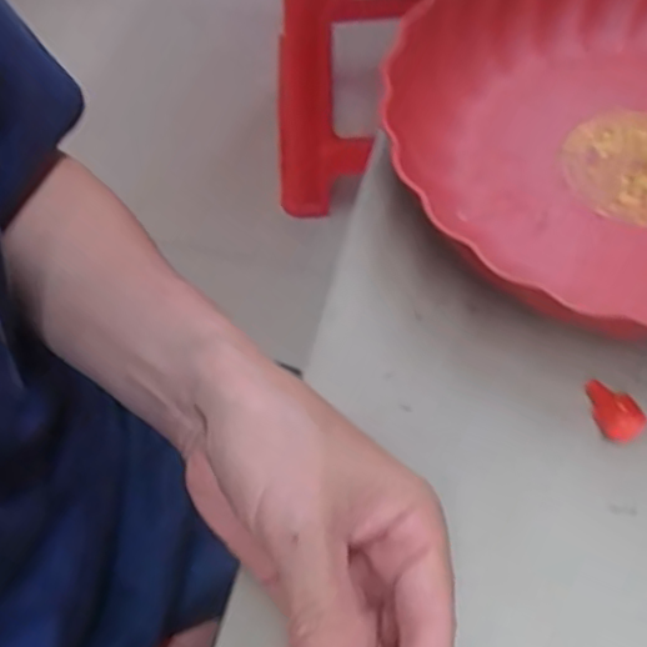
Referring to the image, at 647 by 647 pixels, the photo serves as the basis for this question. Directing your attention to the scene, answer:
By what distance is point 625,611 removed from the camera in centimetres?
25.9

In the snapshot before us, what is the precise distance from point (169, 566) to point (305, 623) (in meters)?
0.243

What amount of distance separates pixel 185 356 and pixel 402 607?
11.1 cm

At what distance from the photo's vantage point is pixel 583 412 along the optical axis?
29.7 cm

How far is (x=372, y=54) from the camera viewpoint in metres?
1.216

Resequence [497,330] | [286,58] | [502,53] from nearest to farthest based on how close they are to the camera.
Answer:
[497,330] < [502,53] < [286,58]

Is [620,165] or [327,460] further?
[620,165]

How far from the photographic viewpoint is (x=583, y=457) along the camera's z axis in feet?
0.941

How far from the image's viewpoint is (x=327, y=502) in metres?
0.214

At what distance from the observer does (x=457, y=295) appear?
0.331 metres

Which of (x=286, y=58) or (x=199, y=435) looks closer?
(x=199, y=435)

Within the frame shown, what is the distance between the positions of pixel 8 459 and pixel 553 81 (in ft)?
1.078

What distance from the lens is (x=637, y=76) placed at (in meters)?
0.391

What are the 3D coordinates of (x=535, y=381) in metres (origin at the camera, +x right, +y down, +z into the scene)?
(0.089, 0.025, 0.307)

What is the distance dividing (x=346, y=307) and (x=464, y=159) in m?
0.104

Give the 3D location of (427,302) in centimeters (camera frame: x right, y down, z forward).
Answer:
(4.7, -0.9, 32.9)

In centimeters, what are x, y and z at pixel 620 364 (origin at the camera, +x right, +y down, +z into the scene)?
(12.6, 1.7, 31.0)

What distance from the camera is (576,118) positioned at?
1.261 ft

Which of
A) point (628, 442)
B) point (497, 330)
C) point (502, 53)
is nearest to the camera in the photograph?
point (628, 442)

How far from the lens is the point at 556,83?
0.396 m

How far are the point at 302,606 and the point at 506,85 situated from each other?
0.982ft

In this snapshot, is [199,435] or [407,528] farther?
[199,435]

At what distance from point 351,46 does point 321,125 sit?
21.0 cm
